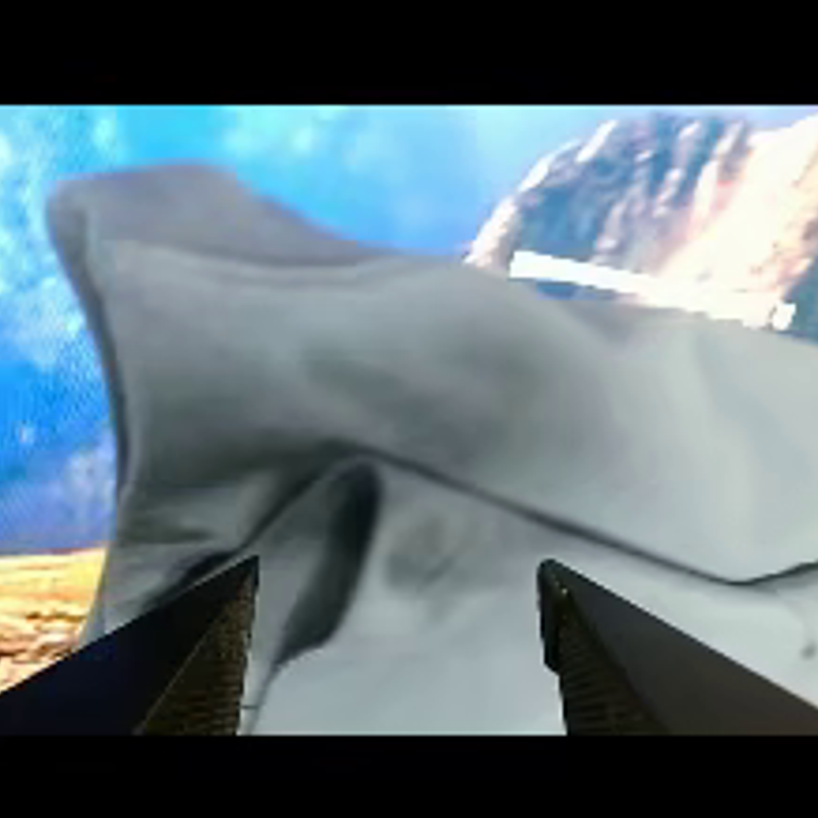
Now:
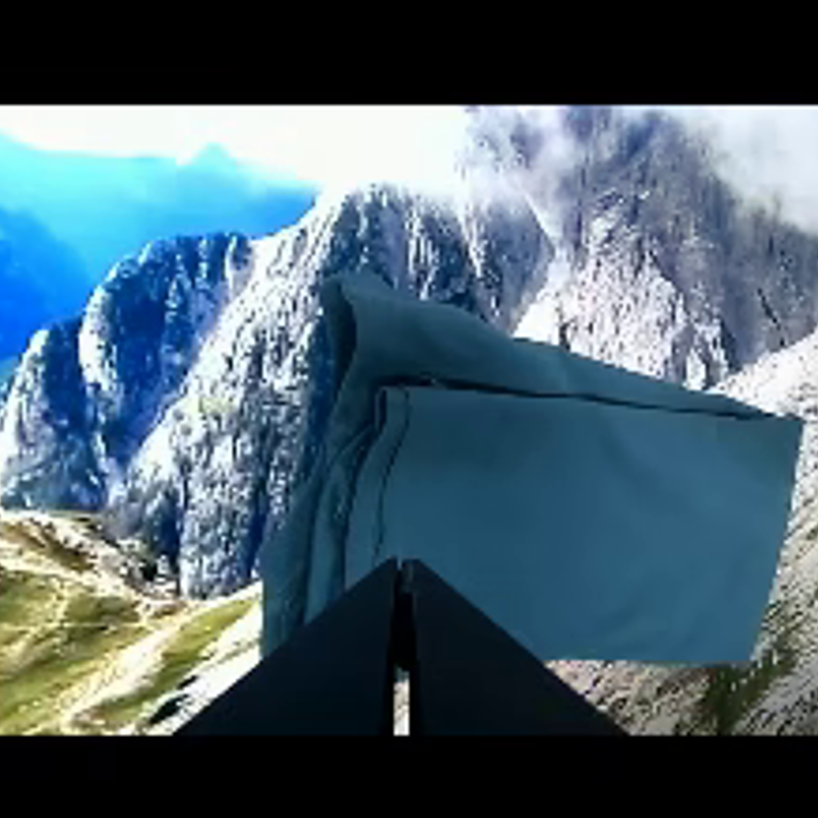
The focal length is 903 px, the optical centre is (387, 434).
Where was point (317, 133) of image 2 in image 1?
out of view
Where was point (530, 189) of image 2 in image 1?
out of view
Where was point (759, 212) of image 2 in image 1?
out of view
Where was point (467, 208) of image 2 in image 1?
out of view
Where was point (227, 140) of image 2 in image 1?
out of view
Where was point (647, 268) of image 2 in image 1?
out of view
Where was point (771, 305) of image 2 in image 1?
out of view
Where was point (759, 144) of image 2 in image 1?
out of view
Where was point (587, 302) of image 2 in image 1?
out of view
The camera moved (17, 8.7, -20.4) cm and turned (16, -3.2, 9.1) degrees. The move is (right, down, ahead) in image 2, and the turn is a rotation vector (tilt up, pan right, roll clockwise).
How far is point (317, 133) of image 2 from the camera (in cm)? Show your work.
Match in image 1: out of view, so can't triangulate
Estimated depth ≈ 44.9 cm
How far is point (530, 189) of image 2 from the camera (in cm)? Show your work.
Match in image 1: out of view, so can't triangulate
Estimated depth ≈ 50.6 cm
